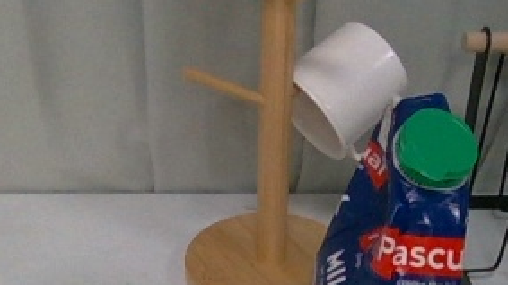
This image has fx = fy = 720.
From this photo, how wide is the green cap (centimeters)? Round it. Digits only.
3
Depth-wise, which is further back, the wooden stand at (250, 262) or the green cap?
wooden stand
